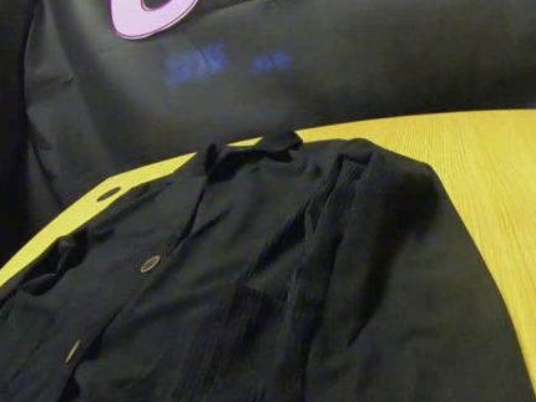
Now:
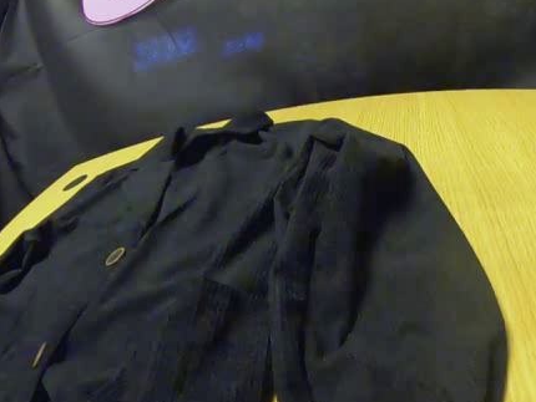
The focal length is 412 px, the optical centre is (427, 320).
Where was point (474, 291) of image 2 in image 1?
[490, 301]
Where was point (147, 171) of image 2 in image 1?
[181, 185]
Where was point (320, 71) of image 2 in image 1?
[348, 91]
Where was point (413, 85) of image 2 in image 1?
[438, 105]
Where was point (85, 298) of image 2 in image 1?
[119, 302]
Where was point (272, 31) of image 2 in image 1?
[300, 51]
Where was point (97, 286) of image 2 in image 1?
[131, 292]
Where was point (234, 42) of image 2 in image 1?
[263, 62]
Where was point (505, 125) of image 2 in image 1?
[526, 144]
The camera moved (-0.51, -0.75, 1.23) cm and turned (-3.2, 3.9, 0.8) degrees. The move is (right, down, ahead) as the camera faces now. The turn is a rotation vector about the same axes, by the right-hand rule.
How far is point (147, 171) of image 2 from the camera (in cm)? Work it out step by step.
Match in image 1: (181, 185)
Lens distortion: too large to triangulate
Depth ≈ 37.7 cm
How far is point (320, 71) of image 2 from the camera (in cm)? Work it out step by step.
Match in image 1: (348, 91)
Lens distortion: too large to triangulate
Depth ≈ 61.1 cm
